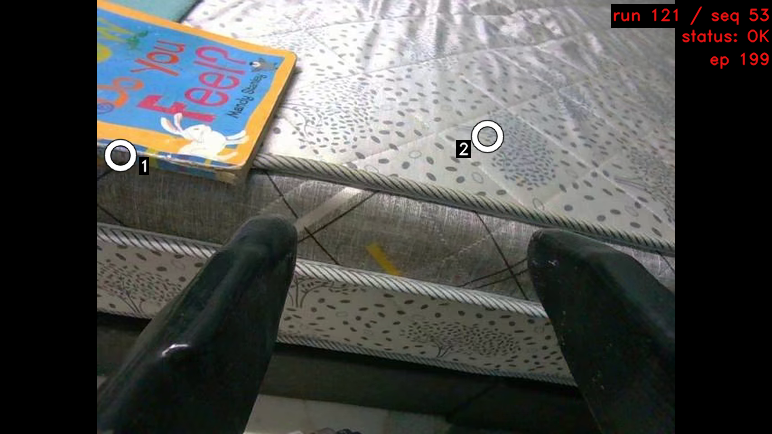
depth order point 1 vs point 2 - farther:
Point 2
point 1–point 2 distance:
26.2 cm
